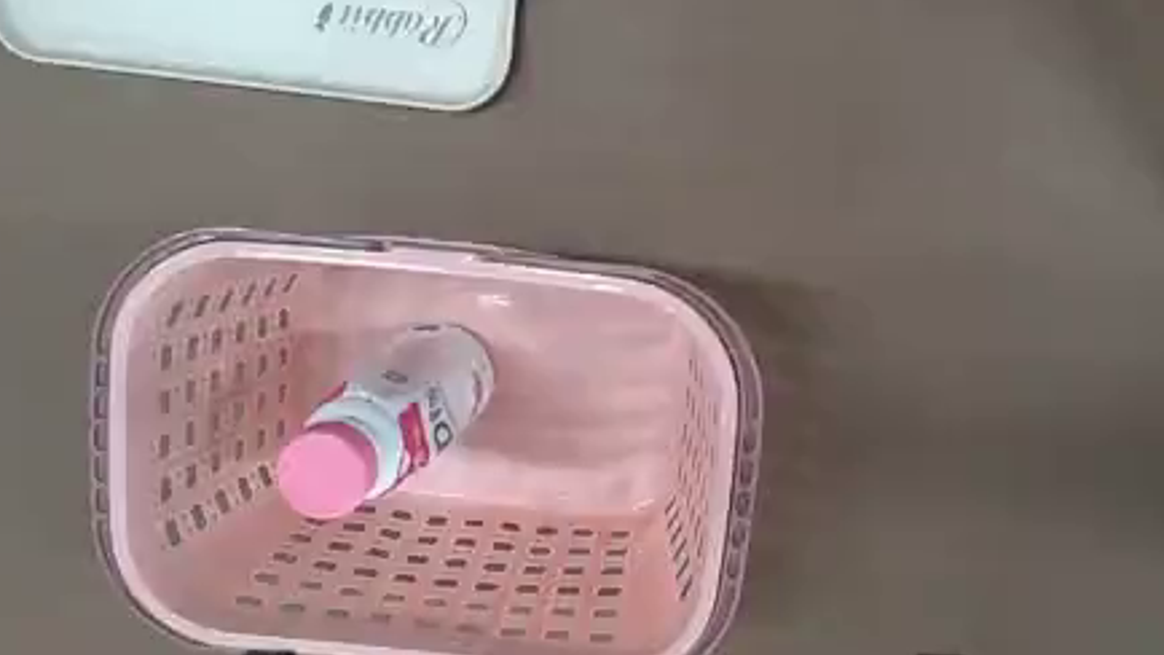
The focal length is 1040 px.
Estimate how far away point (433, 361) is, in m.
0.548
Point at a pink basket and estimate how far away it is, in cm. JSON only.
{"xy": [567, 546], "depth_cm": 60.8}
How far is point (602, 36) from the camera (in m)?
0.602
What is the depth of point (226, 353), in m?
0.547
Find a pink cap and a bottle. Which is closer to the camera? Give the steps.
Pink cap: pixel (328, 465), depth ≈ 43.2 cm
Bottle: pixel (411, 395), depth ≈ 49.4 cm
Comparison: 43.2 < 49.4
Closer: pink cap
